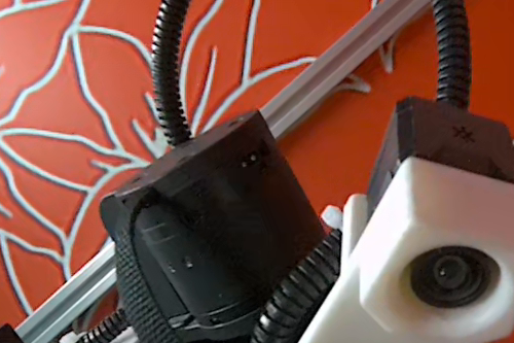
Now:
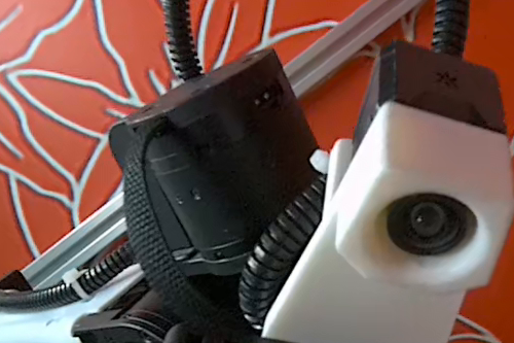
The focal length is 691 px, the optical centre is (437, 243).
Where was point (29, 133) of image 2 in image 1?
[16, 191]
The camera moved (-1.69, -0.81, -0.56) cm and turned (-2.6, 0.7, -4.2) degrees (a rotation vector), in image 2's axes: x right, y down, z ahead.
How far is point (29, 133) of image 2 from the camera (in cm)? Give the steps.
Match in image 1: (16, 191)
Lens distortion: small, but non-square pixels can throw off triangulation
Depth by eye ≈ 67.1 cm
